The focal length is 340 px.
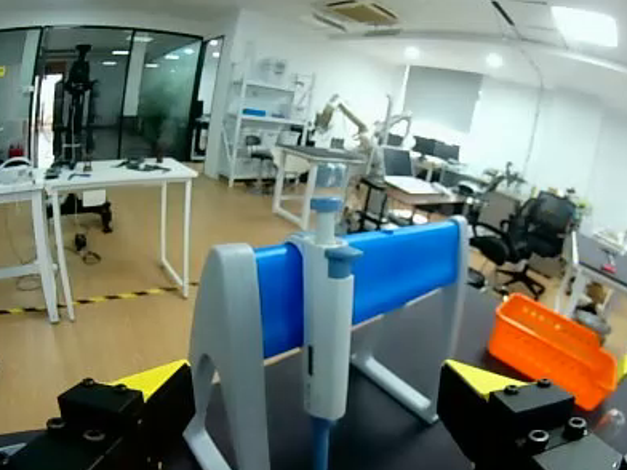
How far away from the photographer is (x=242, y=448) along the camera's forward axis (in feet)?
0.624

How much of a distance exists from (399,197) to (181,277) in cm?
148.5

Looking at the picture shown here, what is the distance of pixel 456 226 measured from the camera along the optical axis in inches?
13.98

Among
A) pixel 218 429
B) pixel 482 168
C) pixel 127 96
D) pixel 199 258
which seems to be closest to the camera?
pixel 218 429

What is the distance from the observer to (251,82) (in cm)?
418.5

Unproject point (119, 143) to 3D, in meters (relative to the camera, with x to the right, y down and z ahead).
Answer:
(-3.147, -1.507, 4.732)

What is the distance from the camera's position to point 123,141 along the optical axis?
477.7 centimetres

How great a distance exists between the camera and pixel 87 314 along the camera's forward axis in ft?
5.001

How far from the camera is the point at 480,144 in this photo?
5.059 m

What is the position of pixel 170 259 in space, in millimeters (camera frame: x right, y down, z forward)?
(-1032, 176, 2301)

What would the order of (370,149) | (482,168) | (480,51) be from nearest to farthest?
(370,149), (480,51), (482,168)

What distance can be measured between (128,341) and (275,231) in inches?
75.46

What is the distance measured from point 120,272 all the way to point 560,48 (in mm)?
4616

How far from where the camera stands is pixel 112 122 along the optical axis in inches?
178.63

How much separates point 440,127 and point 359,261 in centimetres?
610.9

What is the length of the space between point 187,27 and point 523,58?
503.9 centimetres

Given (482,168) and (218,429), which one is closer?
(218,429)

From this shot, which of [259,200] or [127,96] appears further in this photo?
[127,96]

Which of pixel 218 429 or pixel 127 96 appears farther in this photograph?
pixel 127 96

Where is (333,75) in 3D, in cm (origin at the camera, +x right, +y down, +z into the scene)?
(32.4, -260.0, 512.3)

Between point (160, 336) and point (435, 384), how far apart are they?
145.4 centimetres

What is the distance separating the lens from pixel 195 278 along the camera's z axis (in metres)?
2.121

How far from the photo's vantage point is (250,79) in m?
4.348
